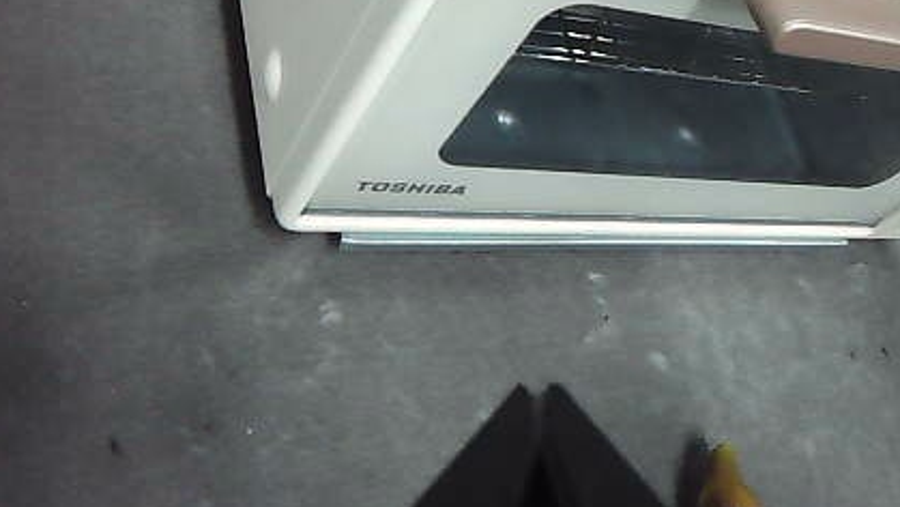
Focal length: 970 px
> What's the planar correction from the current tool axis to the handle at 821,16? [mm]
right by 73 mm, up by 21 mm
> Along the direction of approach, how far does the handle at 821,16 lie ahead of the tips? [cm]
approximately 15.2 cm
